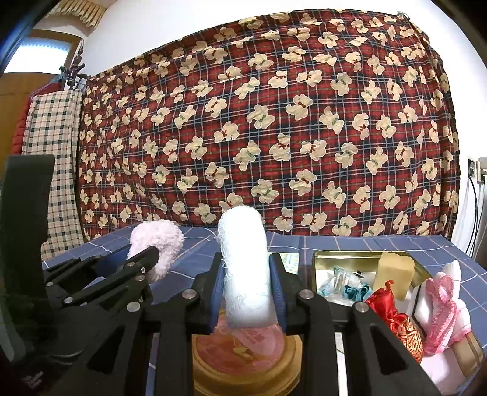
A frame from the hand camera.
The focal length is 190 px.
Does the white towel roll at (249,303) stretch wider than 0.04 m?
no

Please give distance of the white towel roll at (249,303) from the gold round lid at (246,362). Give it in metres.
0.066 m

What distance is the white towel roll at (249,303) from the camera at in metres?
0.094 m

